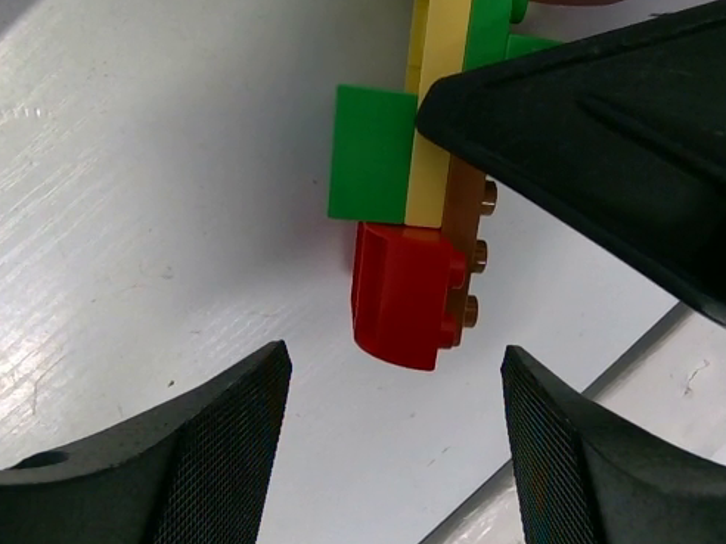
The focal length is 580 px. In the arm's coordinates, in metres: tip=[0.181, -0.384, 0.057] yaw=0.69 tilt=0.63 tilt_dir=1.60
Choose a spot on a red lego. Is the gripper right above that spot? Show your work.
Red lego: at (406, 273)
Going straight down, the gripper lands at: (392, 353)
Error right in the picture ≈ 0.002 m
Error up in the picture ≈ 0.024 m
Picture right, in the arm's axes = (cos(yaw), sin(yaw)) = (cos(0.69), sin(0.69)) = (0.771, 0.637)
Picture up, in the arm's axes = (-sin(yaw), cos(yaw)) = (-0.637, 0.771)
Move = error right × picture right + error up × picture up = 0.002 × (0.771, 0.637) + 0.024 × (-0.637, 0.771) = (-0.014, 0.020) m
New position = tip + move = (0.181, -0.384) + (-0.014, 0.020) = (0.167, -0.364) m
Length of the move = √((-0.014)² + 0.020²) = 0.024 m
Lined up (within 0.02 m)? 0.024 ≥ 0.02, so no
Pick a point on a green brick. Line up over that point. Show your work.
Green brick: at (374, 140)
Going straight down, the gripper lands at: (392, 353)
Error right in the picture ≈ -0.002 m
Error up in the picture ≈ 0.054 m
Picture right, in the arm's axes = (cos(yaw), sin(yaw)) = (cos(0.69), sin(0.69)) = (0.771, 0.637)
Picture up, in the arm's axes = (-sin(yaw), cos(yaw)) = (-0.637, 0.771)
Move = error right × picture right + error up × picture up = -0.002 × (0.771, 0.637) + 0.054 × (-0.637, 0.771) = (-0.036, 0.040) m
New position = tip + move = (0.181, -0.384) + (-0.036, 0.040) = (0.145, -0.344) m
Length of the move = √((-0.036)² + 0.040²) = 0.054 m
Already lined up (within 0.02 m)? 0.054 ≥ 0.02, so no
